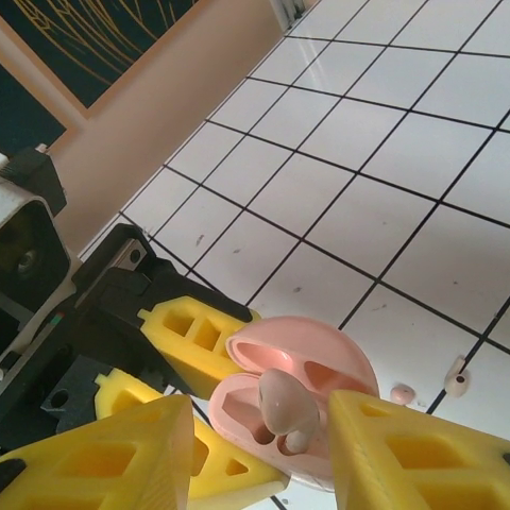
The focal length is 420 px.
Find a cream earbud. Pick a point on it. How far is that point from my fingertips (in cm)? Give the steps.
Where the fingertips would meet: pixel (258, 414), depth ≈ 9.3 cm
Cream earbud: pixel (288, 406), depth ≈ 10.4 cm
Forward = object depth - fingertip depth = 10.4 - 9.3 = 1.1 cm
Right of the fingertips ≈ 0.8 cm
Down from the fingertips ≈ 0.2 cm
Straight-line distance = √(forward² + right² + down²) = √(1.1² + 0.8² + 0.2²) = 1.4 cm
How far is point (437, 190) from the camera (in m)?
0.41
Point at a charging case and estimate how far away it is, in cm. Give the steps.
Position in the image: (305, 347)
Edges: (258, 456), (324, 324)
Apparent size = √((324 - 258)² + (456 - 324)²) = 148 px
True size ≈ 4.1 cm
Depth = focal length × true size / apparent size = 420 × 4.1 / 148 = 11.6 cm
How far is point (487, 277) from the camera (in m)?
0.35
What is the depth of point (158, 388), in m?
0.17
